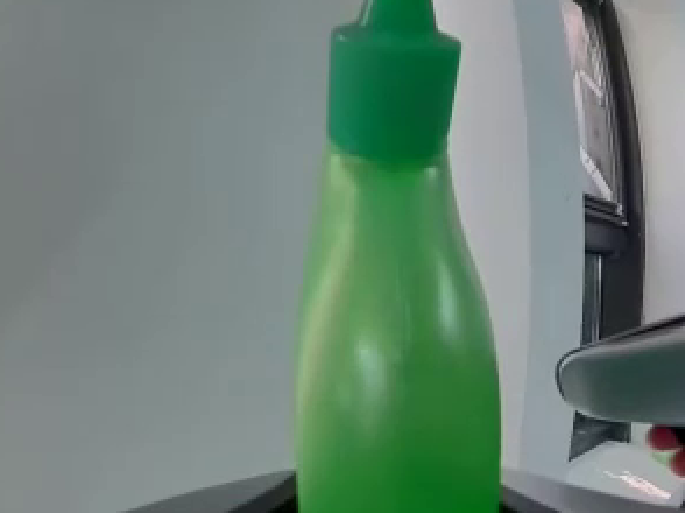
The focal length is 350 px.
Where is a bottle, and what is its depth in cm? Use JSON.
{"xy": [394, 383], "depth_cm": 6.0}
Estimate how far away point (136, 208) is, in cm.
30.6
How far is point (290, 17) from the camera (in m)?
0.38
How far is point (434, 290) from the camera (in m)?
0.06
